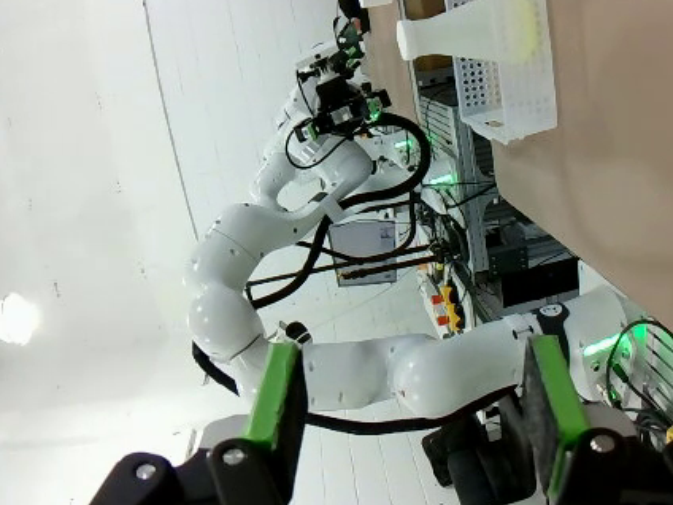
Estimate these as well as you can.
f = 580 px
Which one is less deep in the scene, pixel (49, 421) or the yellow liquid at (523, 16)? The yellow liquid at (523, 16)
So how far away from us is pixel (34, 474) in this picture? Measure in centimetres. 343.0 centimetres
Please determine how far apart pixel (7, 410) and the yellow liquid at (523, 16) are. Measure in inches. 186.6 inches
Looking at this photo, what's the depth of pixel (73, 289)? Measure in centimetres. 443.6 centimetres
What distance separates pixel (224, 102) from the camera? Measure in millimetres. 4072 millimetres
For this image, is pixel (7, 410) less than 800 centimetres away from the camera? Yes
